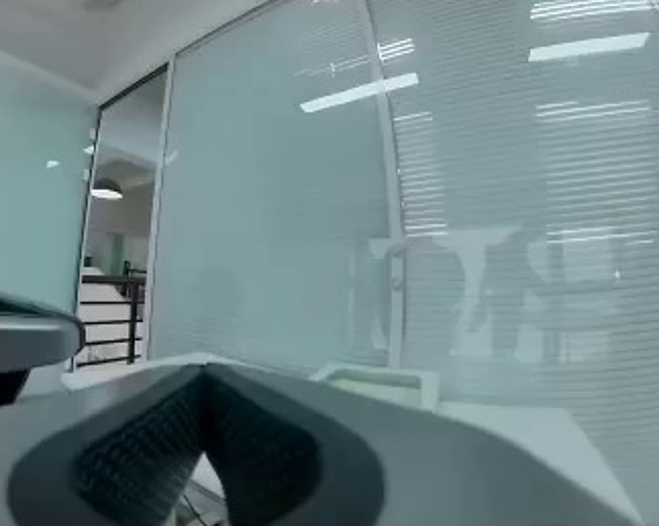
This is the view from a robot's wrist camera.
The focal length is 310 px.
distance from camera to the point at (49, 27) (centimetres): 117.3
camera-to-point at (166, 237) distance (centimetres): 123.4
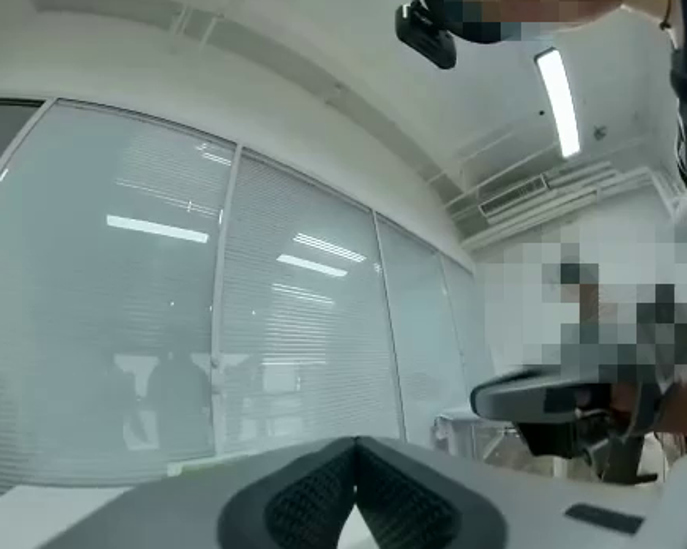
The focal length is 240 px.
distance from camera to the point at (144, 349) (centimetres): 60.6
camera-to-point at (253, 152) distance (centimetres): 109.7
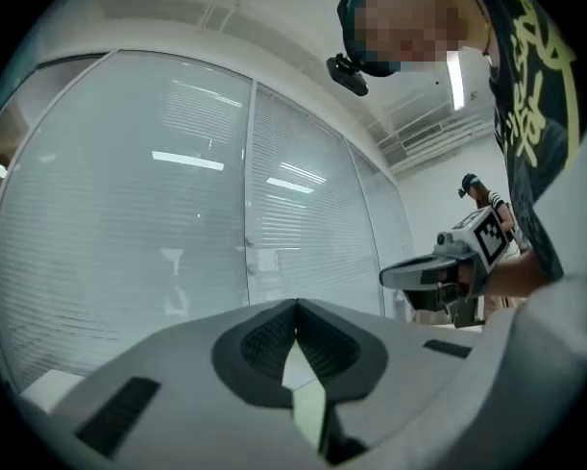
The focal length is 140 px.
distance from camera to the point at (249, 259) (centimetres): 44.4
camera-to-point at (258, 107) distance (centimetres): 58.3
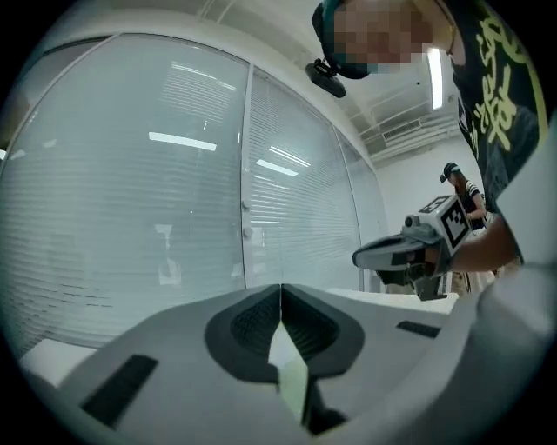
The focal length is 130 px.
distance from camera to the point at (192, 214) (centimetres): 27.7
camera-to-point at (241, 188) distance (centimetres): 36.9
